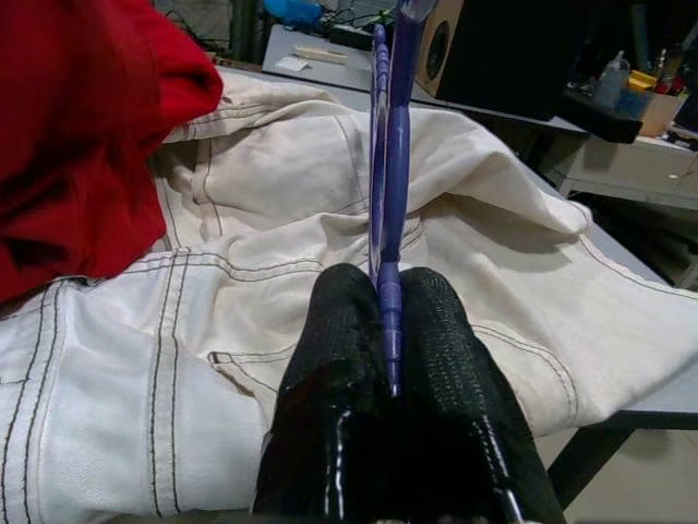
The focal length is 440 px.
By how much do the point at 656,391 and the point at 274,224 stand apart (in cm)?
25.2

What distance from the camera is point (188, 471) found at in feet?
0.46

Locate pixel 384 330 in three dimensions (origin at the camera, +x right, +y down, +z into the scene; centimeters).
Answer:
(0.8, 1.3, 7.7)

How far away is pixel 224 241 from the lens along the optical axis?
25.0 cm

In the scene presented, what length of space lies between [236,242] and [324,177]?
0.08 m

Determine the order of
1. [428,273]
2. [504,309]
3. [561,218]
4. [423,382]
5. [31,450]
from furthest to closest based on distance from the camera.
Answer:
[561,218] > [504,309] > [31,450] > [428,273] > [423,382]

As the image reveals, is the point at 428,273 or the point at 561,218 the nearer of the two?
the point at 428,273

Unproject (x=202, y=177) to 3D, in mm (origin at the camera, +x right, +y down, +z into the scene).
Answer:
(-98, -54, 313)

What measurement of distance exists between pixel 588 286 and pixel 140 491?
32.1 centimetres

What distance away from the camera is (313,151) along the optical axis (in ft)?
1.01

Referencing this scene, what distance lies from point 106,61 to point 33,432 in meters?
0.14

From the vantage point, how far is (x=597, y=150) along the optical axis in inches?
38.99

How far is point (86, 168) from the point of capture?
19.1 centimetres

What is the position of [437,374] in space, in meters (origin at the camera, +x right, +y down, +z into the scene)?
(0.014, 0.017, 0.063)

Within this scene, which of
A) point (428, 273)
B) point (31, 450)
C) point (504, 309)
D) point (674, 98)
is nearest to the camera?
point (428, 273)

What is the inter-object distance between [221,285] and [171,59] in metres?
0.16

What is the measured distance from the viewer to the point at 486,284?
0.27 m

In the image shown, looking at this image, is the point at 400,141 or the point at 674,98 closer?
the point at 400,141

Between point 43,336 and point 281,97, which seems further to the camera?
point 281,97

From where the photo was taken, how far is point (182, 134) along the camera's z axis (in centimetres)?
30.9

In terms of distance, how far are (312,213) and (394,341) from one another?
0.23m

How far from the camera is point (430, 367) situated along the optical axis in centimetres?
6.4

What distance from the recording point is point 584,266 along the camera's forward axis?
363 mm
